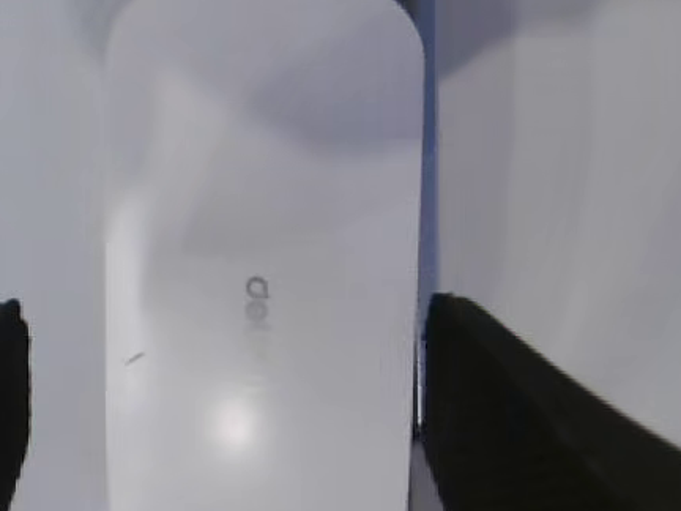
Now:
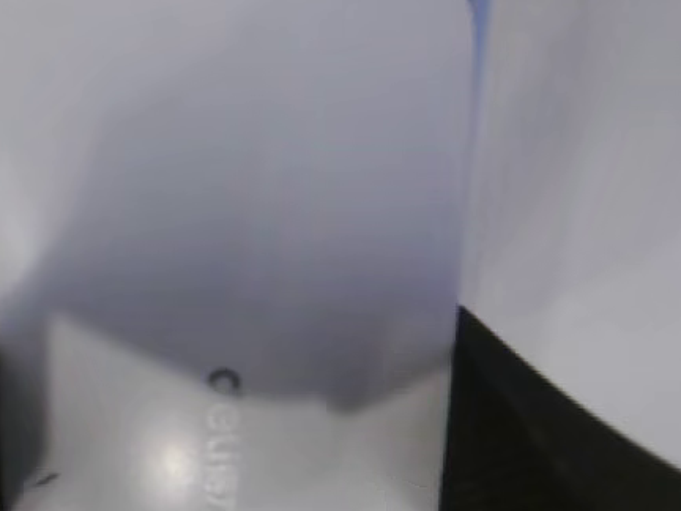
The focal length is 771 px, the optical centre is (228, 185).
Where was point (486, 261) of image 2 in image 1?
[464, 172]
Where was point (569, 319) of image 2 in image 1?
[563, 231]
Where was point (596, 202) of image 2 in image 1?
[570, 102]
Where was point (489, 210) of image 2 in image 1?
[459, 119]
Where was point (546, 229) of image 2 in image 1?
[521, 135]
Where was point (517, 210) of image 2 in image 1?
[488, 117]
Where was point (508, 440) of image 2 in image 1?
on the gripper
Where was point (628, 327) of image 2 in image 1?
[630, 236]
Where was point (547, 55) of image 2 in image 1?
out of view
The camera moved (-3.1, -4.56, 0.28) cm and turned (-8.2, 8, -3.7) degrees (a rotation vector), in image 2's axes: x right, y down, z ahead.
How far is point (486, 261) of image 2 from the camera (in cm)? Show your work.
In image 1: (464, 172)
Lens distortion: small
With the camera's turn undone = (464, 172) rotated by (8.2, -8, 3.7) degrees = (356, 74)
Parallax in y = 74 - 261 = -187 px
Pixels from centre = 74 - 185 = -111 px
Depth = (focal length * move down - pixels from centre * move ahead) / parallax = (771 * (-4.56) - (-111) * 0.28) / (-187) = (-3515.76 - (-31.08)) / (-187) = -3484.68 / (-187) = 18.6 cm
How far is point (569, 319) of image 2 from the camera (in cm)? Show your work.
In image 1: (563, 231)
Lens distortion: small
With the camera's turn undone = (563, 231) rotated by (8.2, -8, 3.7) degrees = (442, 138)
Parallax in y = 138 - 319 = -181 px
Pixels from centre = 138 - 185 = -47 px
Depth = (focal length * move down - pixels from centre * move ahead) / parallax = (771 * (-4.56) - (-47) * 0.28) / (-181) = (-3515.76 - (-13.16)) / (-181) = -3502.6 / (-181) = 19.4 cm
